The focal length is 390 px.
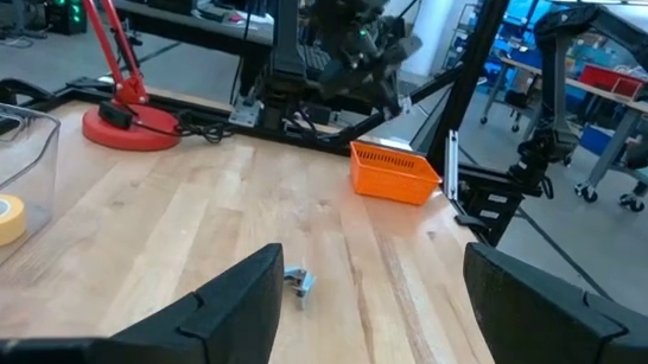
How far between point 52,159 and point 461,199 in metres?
0.752

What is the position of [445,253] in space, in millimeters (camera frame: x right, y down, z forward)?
(179, 105, 558)

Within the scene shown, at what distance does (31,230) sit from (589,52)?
16.108 feet

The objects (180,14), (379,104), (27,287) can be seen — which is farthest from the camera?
(180,14)

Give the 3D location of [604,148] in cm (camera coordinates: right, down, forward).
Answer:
(277.2, -32.9, 367.3)

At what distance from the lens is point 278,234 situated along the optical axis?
0.500 m

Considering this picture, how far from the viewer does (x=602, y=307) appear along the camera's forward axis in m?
0.065

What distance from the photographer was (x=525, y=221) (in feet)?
9.323

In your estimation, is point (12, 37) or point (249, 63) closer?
point (249, 63)

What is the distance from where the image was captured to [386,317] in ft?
1.334

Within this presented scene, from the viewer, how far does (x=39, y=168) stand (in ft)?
1.201

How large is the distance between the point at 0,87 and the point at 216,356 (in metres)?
0.772

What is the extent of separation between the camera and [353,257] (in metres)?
0.490

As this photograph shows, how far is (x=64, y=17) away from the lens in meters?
4.139

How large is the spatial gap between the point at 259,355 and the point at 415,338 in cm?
34.5

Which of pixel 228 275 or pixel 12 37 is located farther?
pixel 12 37

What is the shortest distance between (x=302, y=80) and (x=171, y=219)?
1.284 feet

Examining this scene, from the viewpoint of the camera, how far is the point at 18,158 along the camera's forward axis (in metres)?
0.509

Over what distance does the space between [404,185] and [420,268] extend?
0.621 ft

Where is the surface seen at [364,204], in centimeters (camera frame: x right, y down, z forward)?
(6.8, 3.7, 63.3)

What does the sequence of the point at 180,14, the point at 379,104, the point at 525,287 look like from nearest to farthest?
the point at 525,287 < the point at 379,104 < the point at 180,14

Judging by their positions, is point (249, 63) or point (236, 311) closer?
point (236, 311)

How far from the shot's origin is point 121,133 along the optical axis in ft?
1.946
